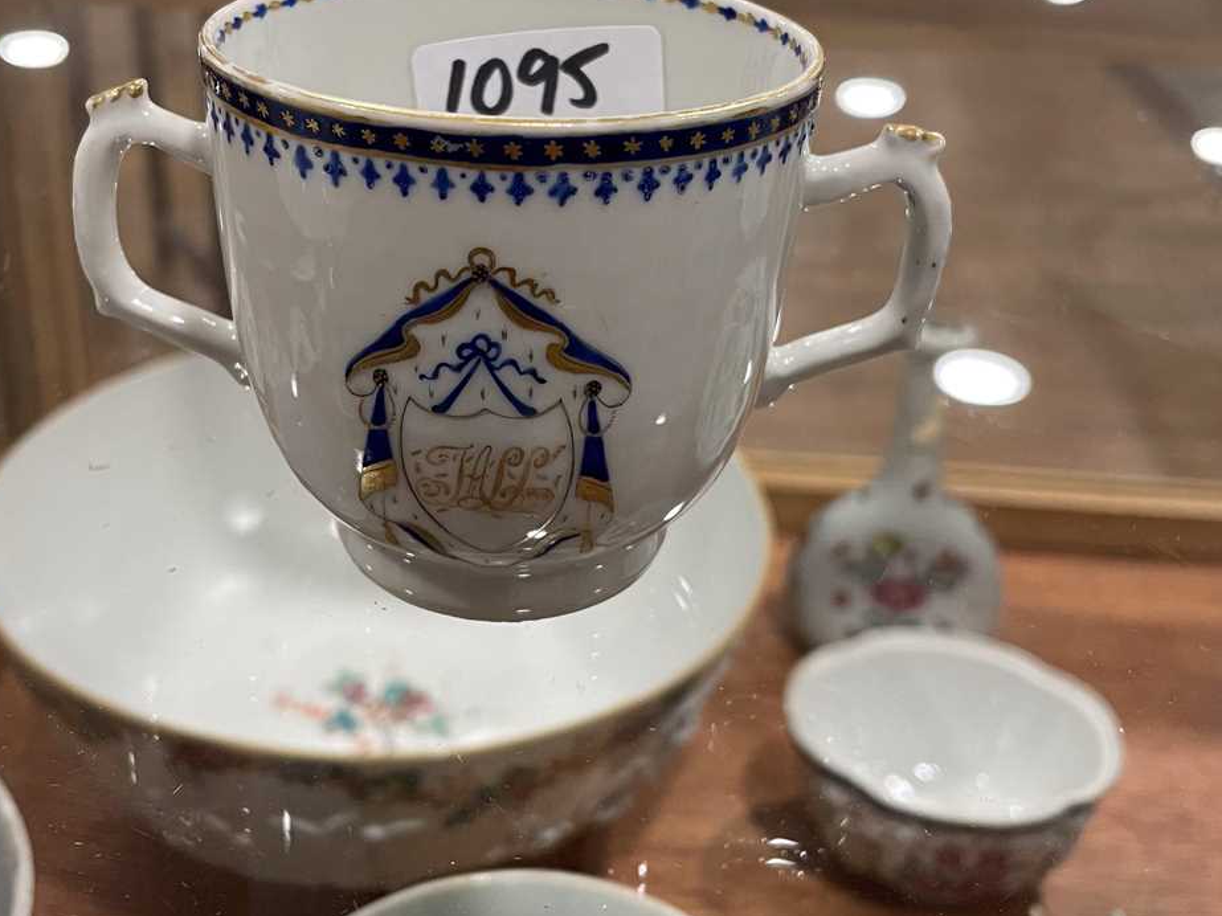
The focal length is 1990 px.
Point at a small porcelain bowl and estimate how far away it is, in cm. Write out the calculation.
Pixel: (949, 761)
Opposite edges: (787, 722), (1096, 801)
Size in pixels = √((1096 − 787)² + (801 − 722)²) = 319 px
True size ≈ 6.3 cm
Distance from the camera = focal length × true size ÷ size in pixels = 1990 × 6.3 ÷ 319 = 39.3 cm
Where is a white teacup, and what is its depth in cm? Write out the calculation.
Pixel: (503, 261)
Opposite edges: (74, 213), (926, 302)
Size in pixels = √((926 − 74)² + (302 − 213)²) = 857 px
True size ≈ 12.0 cm
Distance from the camera = focal length × true size ÷ size in pixels = 1990 × 12.0 ÷ 857 = 27.9 cm
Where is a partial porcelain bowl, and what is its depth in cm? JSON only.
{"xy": [321, 655], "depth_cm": 37.8}
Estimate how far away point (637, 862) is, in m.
0.336
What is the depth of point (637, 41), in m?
0.328
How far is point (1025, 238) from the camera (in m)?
0.490
